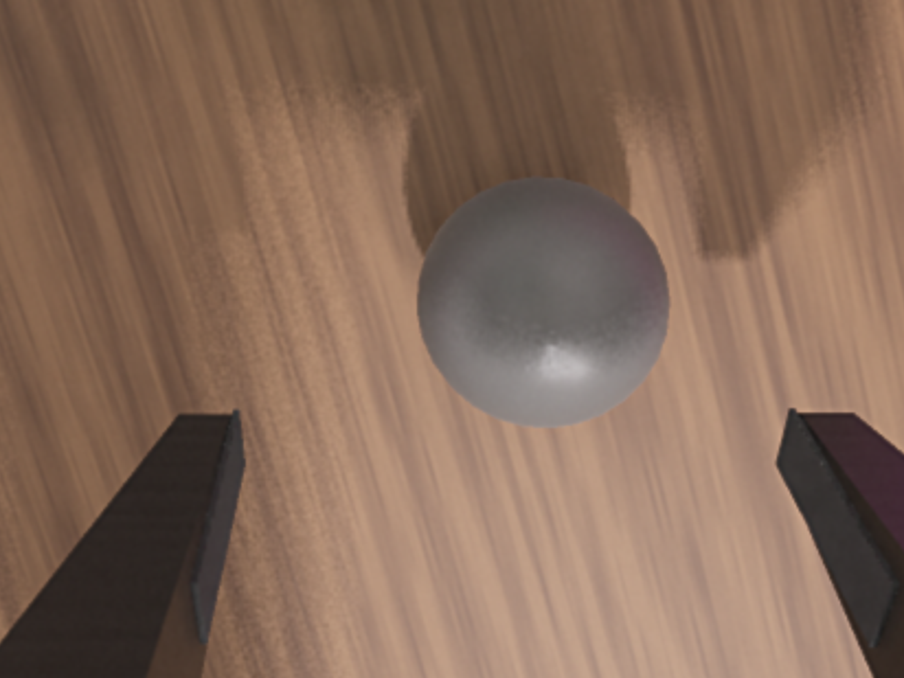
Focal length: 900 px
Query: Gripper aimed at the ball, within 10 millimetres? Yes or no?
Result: no
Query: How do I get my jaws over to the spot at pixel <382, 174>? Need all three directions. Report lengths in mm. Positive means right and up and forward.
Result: (-19, 21, 46)
